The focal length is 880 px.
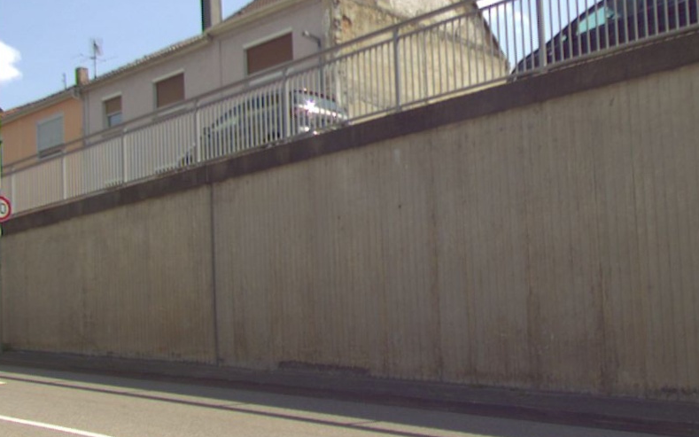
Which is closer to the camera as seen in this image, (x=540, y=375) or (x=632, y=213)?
(x=632, y=213)

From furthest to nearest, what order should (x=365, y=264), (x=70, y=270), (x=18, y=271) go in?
(x=18, y=271)
(x=70, y=270)
(x=365, y=264)

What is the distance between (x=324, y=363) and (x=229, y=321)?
242 centimetres

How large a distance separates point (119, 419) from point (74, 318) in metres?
8.43

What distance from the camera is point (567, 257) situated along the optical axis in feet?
34.7

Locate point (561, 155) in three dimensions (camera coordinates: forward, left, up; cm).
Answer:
(1078, -261, 75)

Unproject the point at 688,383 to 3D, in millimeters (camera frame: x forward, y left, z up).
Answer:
(9387, -3719, -1755)

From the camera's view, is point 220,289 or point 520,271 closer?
point 520,271

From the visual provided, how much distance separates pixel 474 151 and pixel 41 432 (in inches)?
246

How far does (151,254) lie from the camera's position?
16.9 m

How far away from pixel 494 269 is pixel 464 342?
106 cm

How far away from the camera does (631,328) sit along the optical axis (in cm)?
991

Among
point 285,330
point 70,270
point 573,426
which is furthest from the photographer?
point 70,270

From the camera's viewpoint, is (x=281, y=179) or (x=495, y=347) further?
(x=281, y=179)

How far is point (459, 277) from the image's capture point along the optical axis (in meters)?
11.7

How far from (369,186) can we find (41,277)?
33.1ft

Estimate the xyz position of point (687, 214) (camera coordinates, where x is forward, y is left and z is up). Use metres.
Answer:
(9.56, -3.73, 0.05)

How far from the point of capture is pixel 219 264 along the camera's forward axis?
1542cm

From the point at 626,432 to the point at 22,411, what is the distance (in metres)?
7.97

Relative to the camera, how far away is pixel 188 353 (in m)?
15.9

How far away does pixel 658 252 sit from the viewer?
9766mm

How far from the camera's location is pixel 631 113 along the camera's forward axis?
398 inches

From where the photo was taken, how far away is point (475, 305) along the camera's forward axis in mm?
11494
